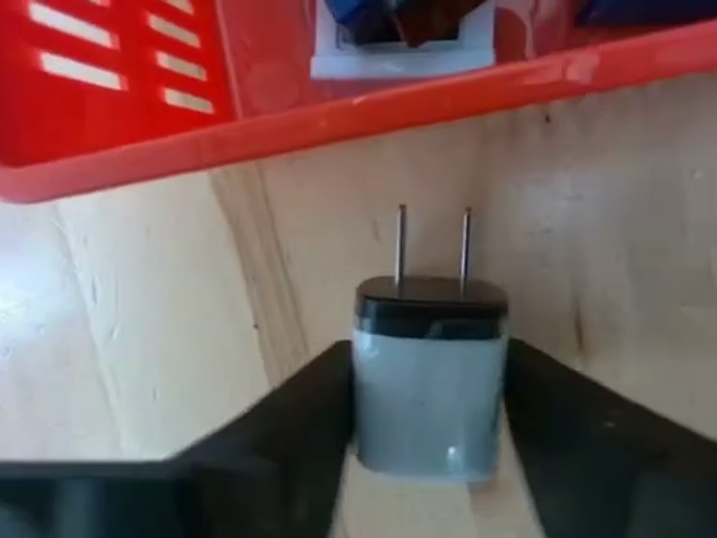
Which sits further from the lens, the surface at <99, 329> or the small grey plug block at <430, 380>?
the surface at <99, 329>
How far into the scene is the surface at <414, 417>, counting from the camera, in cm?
about 8.6 centimeters
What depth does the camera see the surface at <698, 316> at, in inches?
about 4.0 inches
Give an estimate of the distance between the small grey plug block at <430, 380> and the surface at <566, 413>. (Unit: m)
about 0.023 meters
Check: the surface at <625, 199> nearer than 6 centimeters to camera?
nope
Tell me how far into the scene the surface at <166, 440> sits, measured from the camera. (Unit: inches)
about 5.0 inches
